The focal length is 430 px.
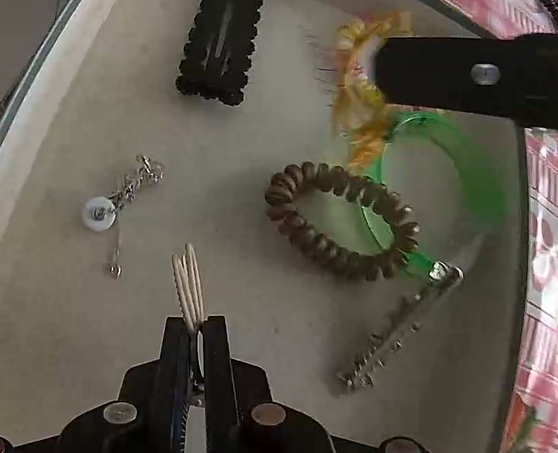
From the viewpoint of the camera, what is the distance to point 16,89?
0.381 ft

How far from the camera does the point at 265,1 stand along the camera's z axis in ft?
0.636

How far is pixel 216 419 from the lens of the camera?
76mm

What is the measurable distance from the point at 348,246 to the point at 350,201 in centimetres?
1.9

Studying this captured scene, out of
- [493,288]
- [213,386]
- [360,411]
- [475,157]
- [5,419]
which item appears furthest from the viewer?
[475,157]

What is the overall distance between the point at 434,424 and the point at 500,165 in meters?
0.128

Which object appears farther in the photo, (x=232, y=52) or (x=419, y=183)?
(x=419, y=183)

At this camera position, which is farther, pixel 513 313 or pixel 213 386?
pixel 513 313

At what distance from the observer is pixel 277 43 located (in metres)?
0.189

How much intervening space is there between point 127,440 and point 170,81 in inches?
5.66

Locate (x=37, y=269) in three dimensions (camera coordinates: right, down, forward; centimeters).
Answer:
(-8.6, 1.6, 13.5)

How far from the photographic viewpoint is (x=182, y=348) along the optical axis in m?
0.100

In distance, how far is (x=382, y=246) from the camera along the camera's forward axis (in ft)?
0.573

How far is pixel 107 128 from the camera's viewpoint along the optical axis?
0.509 ft

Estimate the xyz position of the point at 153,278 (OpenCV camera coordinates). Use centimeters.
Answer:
(-4.4, 1.9, 14.7)

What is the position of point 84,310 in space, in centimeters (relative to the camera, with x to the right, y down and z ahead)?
(-6.7, 3.0, 13.6)

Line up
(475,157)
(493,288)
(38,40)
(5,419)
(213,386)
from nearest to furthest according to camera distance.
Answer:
(213,386) → (5,419) → (493,288) → (475,157) → (38,40)

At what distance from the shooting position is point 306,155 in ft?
0.582

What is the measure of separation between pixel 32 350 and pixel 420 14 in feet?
0.786

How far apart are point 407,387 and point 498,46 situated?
0.137 meters

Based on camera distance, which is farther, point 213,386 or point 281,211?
point 281,211

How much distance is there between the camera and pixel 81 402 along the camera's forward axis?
0.128 metres

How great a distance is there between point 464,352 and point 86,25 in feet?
0.716
